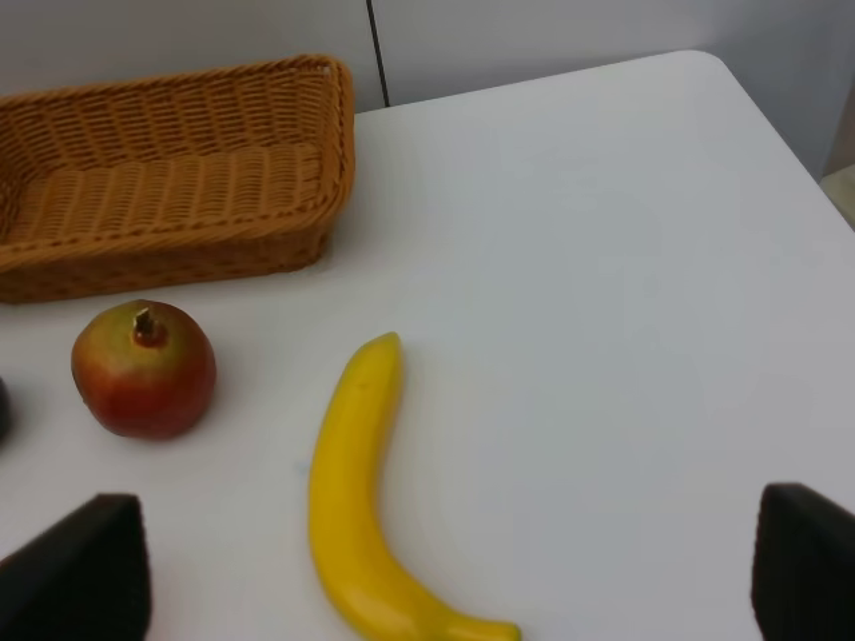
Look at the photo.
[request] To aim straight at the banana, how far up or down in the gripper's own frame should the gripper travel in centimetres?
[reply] 17.4 centimeters down.
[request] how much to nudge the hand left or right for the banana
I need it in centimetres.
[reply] 2.0 centimeters left.
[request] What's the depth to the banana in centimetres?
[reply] 35.2 centimeters.
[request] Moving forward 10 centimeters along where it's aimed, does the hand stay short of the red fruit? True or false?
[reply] True.
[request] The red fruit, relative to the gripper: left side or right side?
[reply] Left.
